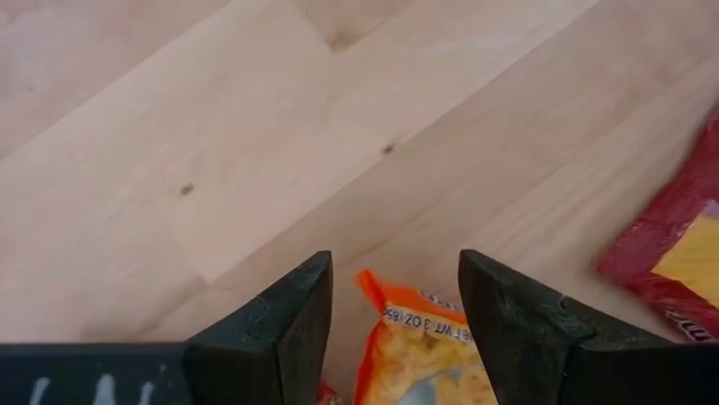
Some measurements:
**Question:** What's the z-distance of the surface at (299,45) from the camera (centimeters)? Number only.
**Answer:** 15.1

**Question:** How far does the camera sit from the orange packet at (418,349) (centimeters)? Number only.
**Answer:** 11.4

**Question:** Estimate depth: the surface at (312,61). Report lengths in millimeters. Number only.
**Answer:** 150

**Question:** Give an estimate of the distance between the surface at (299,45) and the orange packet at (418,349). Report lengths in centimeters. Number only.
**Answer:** 12.5

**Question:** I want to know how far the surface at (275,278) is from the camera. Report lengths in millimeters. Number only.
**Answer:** 145

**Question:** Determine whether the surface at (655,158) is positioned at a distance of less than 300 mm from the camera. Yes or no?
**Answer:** Yes

